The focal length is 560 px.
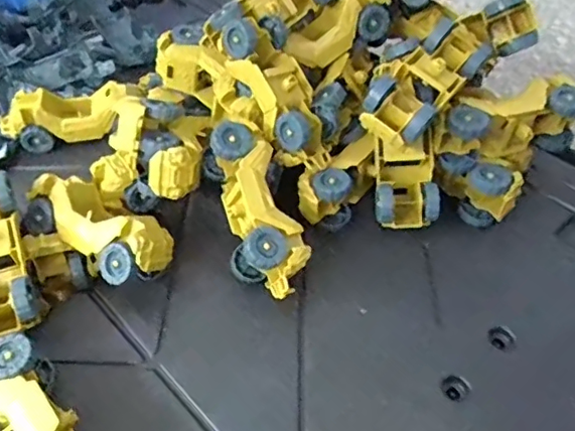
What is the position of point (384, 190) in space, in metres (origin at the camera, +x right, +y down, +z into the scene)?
(0.096, -0.025, 0.567)

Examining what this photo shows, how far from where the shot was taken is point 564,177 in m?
0.634

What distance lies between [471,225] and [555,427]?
8.24 inches

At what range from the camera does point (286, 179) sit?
23.95 inches

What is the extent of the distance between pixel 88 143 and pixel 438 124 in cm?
41.4

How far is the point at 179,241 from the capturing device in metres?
0.593

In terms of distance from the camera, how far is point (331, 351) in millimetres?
510

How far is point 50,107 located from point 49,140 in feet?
0.132

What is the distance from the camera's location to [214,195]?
2.053ft

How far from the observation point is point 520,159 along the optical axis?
0.617 meters

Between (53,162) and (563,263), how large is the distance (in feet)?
1.910

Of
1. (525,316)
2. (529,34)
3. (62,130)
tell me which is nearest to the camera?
(525,316)

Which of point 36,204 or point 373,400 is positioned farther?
point 36,204

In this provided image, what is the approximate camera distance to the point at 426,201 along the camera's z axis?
57.1 centimetres

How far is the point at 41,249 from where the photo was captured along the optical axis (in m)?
0.522

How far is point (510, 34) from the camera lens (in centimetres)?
60.4

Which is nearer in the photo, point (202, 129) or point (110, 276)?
point (110, 276)

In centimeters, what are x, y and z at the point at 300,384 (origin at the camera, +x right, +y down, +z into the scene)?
(1.1, 14.6, 49.0)

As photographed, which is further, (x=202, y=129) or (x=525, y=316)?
(x=202, y=129)

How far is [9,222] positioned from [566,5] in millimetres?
941

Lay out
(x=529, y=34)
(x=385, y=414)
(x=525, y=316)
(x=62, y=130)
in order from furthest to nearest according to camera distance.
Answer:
(x=62, y=130) → (x=529, y=34) → (x=525, y=316) → (x=385, y=414)

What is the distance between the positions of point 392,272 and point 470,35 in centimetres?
25.9

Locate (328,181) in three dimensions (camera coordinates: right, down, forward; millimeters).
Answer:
(42, -34, 576)
